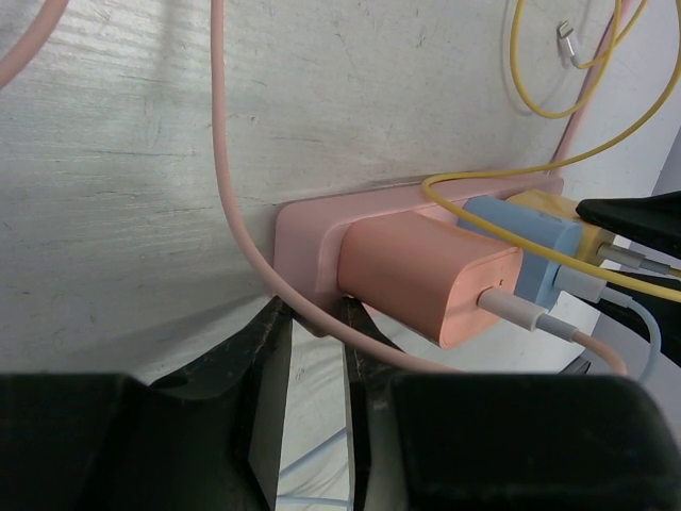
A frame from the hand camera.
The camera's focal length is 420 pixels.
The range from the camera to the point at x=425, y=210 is 16.6 cm.
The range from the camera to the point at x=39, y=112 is 9.2 cm.
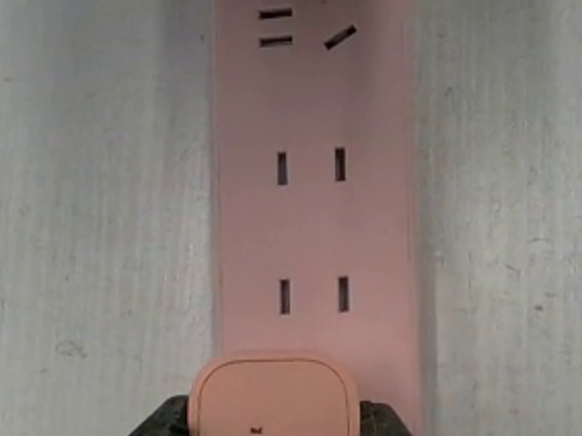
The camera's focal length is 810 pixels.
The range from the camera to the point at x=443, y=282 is 19.4 cm.
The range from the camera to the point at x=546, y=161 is 19.4 cm.
